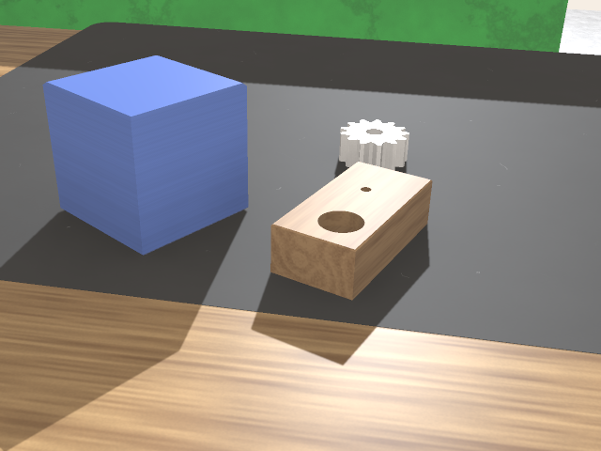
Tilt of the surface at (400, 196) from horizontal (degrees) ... 0 deg
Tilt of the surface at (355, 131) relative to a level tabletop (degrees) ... 0 deg
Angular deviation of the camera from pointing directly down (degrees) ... 62 deg
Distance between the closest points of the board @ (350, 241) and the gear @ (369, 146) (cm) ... 3.3 centimetres
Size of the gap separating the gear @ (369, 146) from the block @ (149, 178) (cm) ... 6.3 centimetres
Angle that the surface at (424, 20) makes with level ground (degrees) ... 90 deg
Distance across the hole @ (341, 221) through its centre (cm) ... 1.7 centimetres
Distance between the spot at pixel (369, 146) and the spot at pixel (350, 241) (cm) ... 10.4 centimetres
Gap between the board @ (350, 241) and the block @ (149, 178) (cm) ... 3.4 centimetres
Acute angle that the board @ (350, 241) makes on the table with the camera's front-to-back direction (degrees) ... 30 deg
